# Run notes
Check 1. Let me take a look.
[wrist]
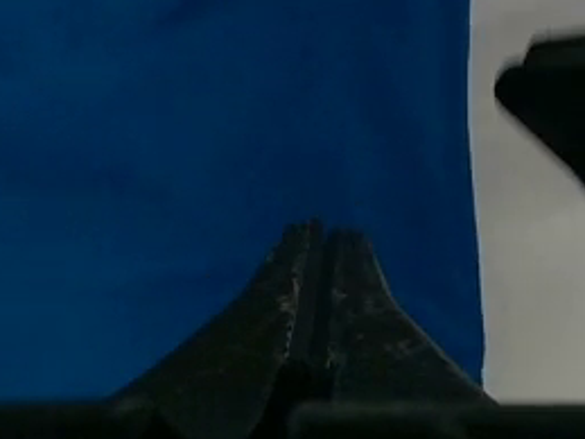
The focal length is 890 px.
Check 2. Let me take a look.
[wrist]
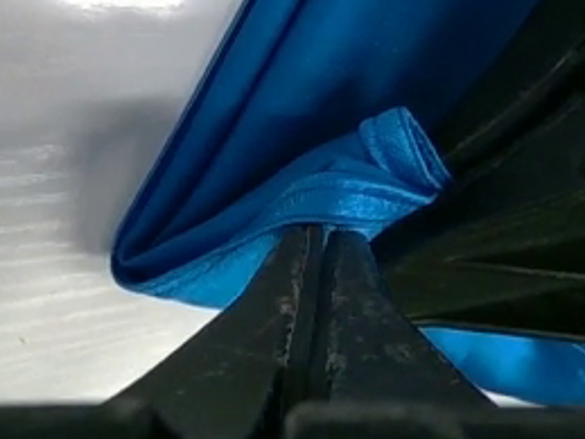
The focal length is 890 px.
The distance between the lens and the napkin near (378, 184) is 168 millimetres.
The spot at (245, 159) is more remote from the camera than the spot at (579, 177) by 26 millimetres.
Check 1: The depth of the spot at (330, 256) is 128 millimetres.
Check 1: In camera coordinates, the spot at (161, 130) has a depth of 241 millimetres.
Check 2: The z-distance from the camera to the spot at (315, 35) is 174 millimetres.
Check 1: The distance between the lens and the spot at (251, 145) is 251 millimetres.
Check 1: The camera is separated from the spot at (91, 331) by 254 millimetres.
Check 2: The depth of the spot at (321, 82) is 180 millimetres.
